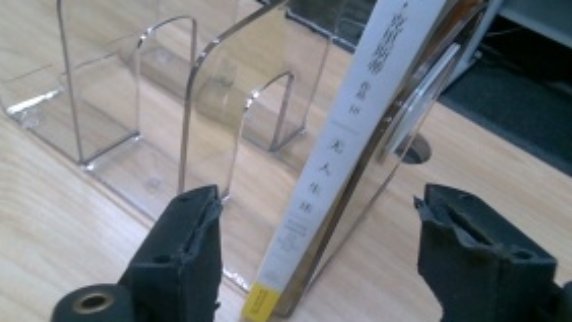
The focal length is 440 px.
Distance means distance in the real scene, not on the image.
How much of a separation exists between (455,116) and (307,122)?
0.15 m

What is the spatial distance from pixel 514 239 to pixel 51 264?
9.07 inches

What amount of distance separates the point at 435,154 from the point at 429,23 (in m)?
0.25

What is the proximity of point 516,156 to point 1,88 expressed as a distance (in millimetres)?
413

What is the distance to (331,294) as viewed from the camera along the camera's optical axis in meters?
0.25

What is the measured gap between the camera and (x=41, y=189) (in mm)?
263

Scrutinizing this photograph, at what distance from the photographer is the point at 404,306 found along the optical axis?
258 millimetres

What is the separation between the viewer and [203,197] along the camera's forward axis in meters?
0.10

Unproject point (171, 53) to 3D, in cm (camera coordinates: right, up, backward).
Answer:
(-9.9, 9.3, -38.7)

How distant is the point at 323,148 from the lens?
0.533 ft

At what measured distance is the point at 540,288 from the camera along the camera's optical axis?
2.68 inches

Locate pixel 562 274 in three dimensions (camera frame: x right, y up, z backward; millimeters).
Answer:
(193, -79, -301)

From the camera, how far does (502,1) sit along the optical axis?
1633 millimetres

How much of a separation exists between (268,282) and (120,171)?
13.9 cm

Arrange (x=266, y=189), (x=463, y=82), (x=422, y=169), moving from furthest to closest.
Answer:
(x=463, y=82) → (x=422, y=169) → (x=266, y=189)

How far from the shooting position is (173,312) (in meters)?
0.07

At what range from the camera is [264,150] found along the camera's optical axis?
0.33m

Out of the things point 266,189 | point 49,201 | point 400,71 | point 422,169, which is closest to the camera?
point 400,71

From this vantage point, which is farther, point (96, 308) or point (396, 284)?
point (396, 284)

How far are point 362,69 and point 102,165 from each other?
0.663ft

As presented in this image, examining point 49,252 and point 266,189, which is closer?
point 49,252

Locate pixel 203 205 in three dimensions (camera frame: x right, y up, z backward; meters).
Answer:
(-0.017, -0.009, -0.091)
